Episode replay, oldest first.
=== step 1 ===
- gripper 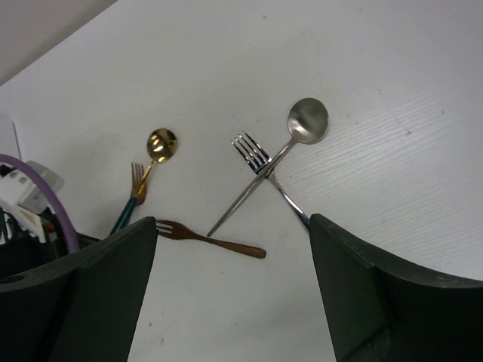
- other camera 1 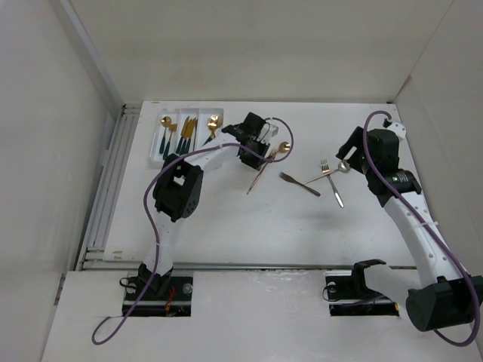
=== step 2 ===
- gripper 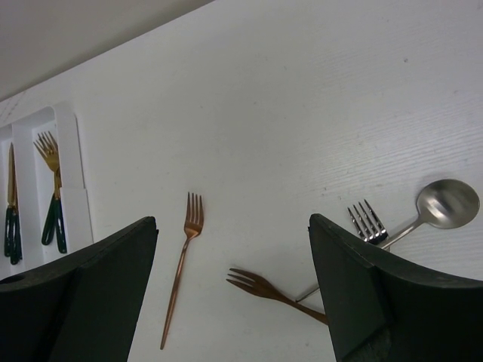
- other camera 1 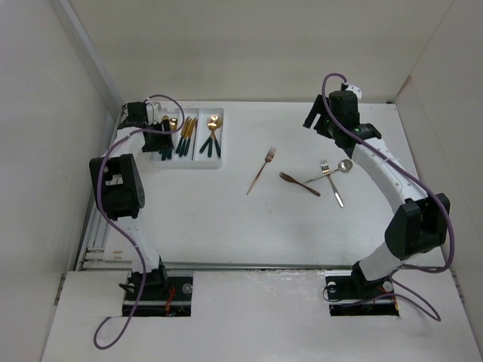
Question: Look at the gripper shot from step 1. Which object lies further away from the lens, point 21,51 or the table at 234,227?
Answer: point 21,51

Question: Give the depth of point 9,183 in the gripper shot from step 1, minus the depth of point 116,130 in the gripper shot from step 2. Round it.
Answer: -0.18 m

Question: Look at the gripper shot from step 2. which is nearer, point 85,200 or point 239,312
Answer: point 239,312

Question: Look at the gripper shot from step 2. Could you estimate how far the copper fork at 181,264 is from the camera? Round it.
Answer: about 0.39 m

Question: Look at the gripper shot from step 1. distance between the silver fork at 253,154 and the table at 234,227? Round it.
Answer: about 0.09 m

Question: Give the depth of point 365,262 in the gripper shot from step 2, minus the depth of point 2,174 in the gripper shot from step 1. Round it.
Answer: -0.20 m

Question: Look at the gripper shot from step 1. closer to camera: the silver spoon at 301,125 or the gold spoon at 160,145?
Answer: the silver spoon

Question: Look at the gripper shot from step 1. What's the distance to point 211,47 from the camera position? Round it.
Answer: about 0.41 m

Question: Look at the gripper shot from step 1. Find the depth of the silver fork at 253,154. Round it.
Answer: about 0.37 m

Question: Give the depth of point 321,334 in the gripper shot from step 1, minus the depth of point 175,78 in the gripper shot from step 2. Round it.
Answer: -0.09 m

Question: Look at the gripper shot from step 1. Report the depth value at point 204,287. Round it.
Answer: about 0.38 m

